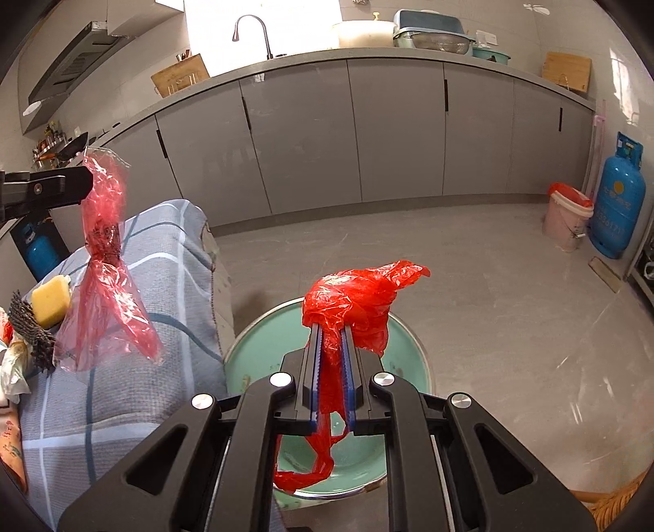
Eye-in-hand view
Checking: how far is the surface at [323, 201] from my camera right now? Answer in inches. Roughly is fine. 45
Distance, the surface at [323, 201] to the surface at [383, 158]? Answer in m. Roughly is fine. 0.34
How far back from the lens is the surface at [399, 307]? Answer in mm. 778
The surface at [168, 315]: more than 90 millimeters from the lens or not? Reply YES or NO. YES.
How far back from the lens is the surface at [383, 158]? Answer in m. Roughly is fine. 1.00
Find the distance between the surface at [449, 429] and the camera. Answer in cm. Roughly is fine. 6
